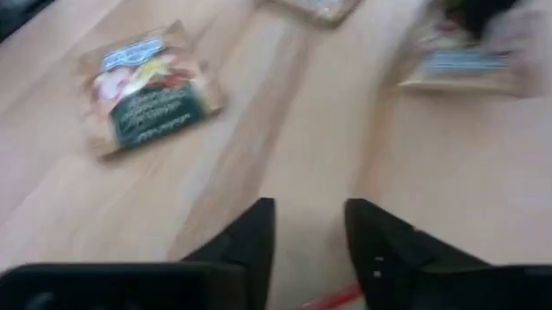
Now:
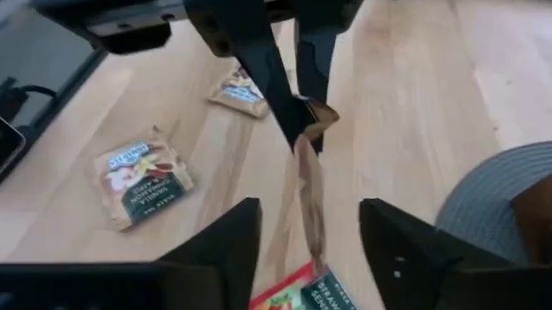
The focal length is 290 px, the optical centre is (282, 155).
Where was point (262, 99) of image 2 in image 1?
[337, 4]
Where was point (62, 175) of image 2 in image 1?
[40, 71]
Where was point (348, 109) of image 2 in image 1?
hidden
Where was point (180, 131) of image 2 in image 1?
[213, 33]
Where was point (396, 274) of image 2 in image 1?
on the gripper
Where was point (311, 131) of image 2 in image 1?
moved
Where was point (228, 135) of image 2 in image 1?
[283, 45]
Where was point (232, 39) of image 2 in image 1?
moved
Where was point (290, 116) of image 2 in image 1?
moved
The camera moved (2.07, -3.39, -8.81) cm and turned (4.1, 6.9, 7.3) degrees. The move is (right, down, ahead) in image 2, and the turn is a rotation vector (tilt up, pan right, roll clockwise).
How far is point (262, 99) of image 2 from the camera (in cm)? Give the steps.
Match in image 1: (337, 4)
Lens distortion: small
Without the rotation = (337, 4) rotated by (-4.1, -6.9, -7.3) degrees = (283, 28)
Shift in y = 28 - 99 = -71 px
Pixels from centre = 28 - 155 = -127 px
Depth = (focal length × move down - pixels from centre × move ahead) / shift = (290 × (-3.39) - (-127) × (-8.81)) / (-71) = (-983.1 - 1118.87) / (-71) = -2101.97 / (-71) = 29.6 cm
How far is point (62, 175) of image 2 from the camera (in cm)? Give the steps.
Match in image 1: (40, 71)
Lens distortion: small
Without the rotation = (40, 71) rotated by (-4.1, -6.9, -7.3) degrees = (-30, 121)
Shift in x = -30 - 62 = -92 px
Pixels from centre = -30 - 282 = -312 px
Depth = (focal length × move right - pixels from centre × move ahead) / shift = (290 × 2.07 - (-312) × (-8.81)) / (-92) = (600.3 - 2748.72) / (-92) = -2148.42 / (-92) = 23.4 cm
